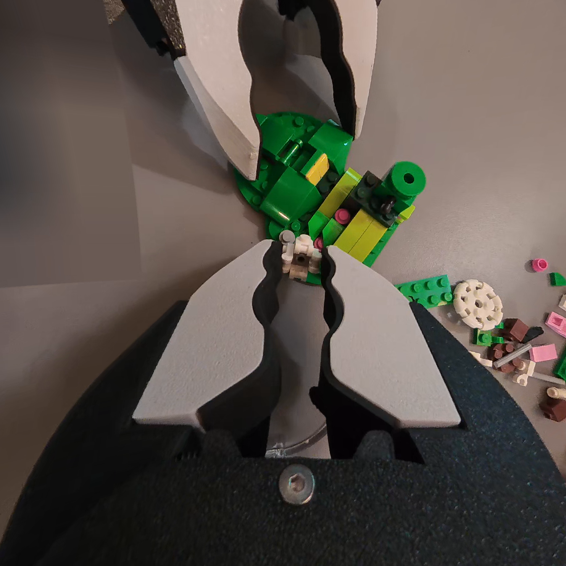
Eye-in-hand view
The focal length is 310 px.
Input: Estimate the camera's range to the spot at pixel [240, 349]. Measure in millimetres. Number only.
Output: 79
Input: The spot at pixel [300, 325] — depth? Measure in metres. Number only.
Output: 0.16
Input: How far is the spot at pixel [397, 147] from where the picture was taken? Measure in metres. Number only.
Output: 0.17
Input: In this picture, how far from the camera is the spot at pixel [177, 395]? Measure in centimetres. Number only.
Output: 7
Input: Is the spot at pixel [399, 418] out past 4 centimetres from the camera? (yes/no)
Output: Yes
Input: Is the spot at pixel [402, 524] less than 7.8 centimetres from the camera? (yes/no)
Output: Yes
